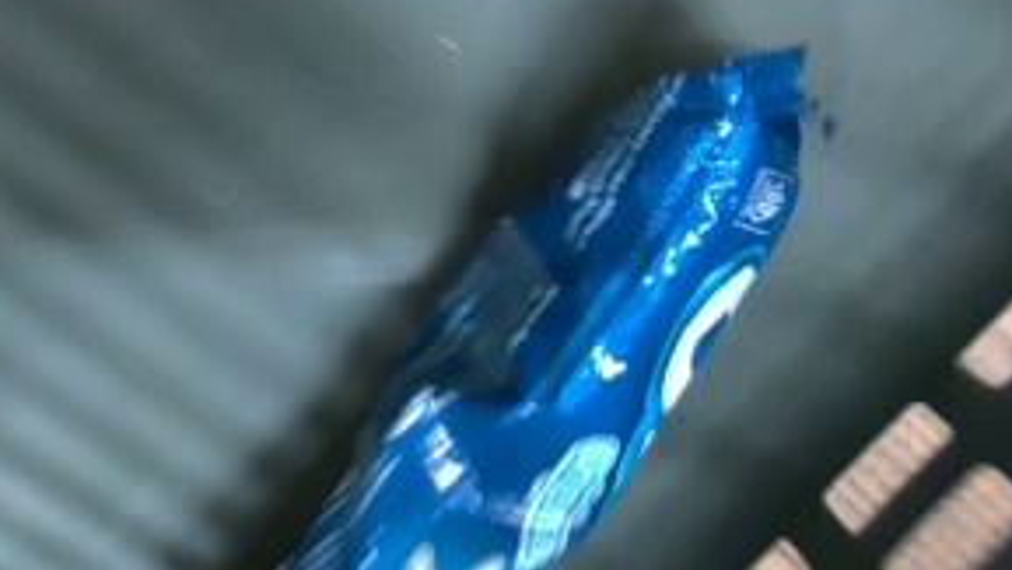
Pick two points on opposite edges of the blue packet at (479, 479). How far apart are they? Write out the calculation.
Actual size ≈ 3.8 cm
Edge pixels: (383, 413), (573, 545)
Size in pixels = √((573 − 383)² + (545 − 413)²) = 231 px
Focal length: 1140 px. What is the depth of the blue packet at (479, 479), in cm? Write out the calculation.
Distance = focal length × actual size / size in pixels = 1140 × 3.8 / 231 = 18.8 cm
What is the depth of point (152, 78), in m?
0.216
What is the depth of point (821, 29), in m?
0.215
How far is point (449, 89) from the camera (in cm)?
21.8
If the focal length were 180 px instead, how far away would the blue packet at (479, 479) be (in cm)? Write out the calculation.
Distance = focal length × actual size / size in pixels = 180 × 3.8 / 231 = 3.0 cm
